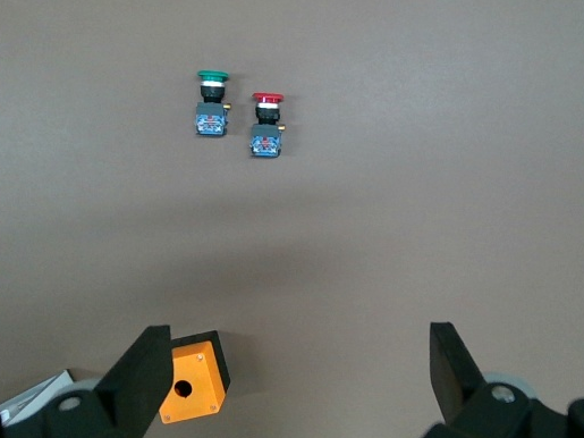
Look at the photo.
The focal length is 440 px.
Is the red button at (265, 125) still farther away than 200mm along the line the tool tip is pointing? yes
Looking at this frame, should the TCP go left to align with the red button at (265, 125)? yes
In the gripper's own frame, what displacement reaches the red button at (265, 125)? left by 64mm, then up by 73mm, then forward by 383mm
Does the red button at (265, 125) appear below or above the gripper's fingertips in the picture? above
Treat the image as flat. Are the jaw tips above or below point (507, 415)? above
